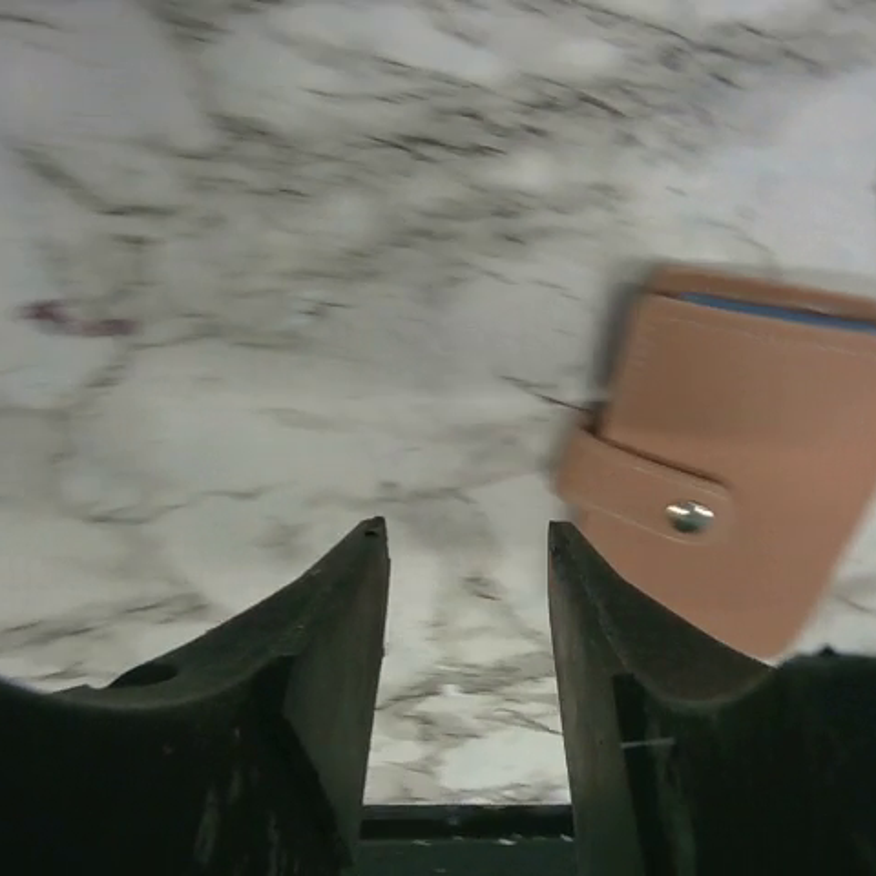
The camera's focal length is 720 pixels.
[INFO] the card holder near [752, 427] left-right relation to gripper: right
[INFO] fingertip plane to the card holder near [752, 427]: 0.03 metres
